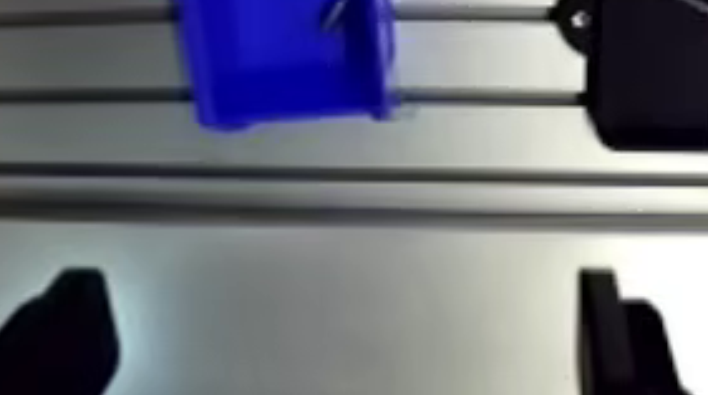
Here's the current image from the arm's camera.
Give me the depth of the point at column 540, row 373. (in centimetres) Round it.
61 cm
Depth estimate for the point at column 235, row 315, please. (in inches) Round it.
25 in
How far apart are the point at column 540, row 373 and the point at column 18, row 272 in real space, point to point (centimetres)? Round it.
36 cm
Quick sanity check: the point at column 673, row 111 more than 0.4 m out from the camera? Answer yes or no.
yes
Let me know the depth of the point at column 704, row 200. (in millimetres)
563 mm
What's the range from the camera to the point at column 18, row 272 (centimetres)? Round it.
64 cm
